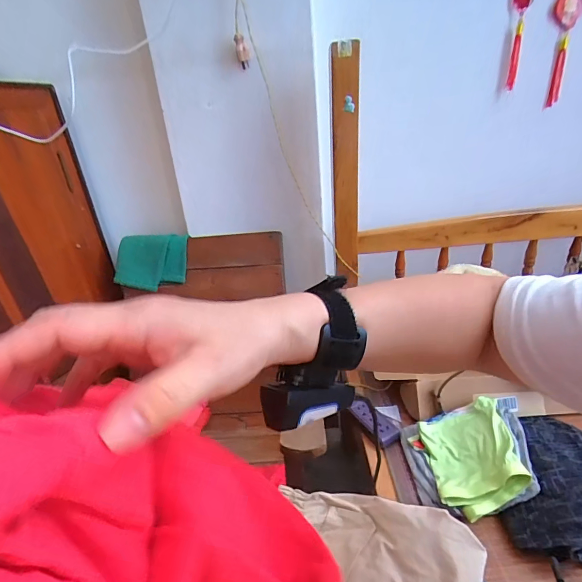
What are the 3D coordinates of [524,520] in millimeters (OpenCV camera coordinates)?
(342, 336, 564)

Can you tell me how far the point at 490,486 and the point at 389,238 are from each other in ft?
1.790

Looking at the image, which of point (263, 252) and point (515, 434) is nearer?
point (515, 434)

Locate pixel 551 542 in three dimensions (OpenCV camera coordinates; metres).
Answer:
(0.356, 0.345, 0.526)

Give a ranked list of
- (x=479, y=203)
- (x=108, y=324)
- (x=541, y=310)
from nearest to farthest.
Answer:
1. (x=108, y=324)
2. (x=541, y=310)
3. (x=479, y=203)

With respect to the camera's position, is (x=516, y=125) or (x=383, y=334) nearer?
(x=383, y=334)

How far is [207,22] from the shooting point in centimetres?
79.6

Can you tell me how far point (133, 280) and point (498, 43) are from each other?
3.673ft

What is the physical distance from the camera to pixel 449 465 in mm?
669

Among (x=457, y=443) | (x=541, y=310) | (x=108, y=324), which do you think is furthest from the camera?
(x=457, y=443)

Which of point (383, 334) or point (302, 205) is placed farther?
point (302, 205)

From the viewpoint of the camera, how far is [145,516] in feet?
0.803

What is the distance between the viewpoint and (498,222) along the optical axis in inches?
35.96

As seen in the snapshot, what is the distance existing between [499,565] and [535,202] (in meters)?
1.029

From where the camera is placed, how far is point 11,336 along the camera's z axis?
163 mm

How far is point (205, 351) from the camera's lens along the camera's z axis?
18.8 cm

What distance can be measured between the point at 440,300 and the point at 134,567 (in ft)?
0.854

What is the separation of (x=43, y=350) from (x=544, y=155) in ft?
4.190

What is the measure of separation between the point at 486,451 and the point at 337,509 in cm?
31.8

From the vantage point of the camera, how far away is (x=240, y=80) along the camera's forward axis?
32.41 inches

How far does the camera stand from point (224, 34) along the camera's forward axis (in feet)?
2.637

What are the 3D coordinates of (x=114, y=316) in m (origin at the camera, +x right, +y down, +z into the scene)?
(-0.083, 0.012, 0.180)

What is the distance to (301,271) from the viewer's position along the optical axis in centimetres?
114.8
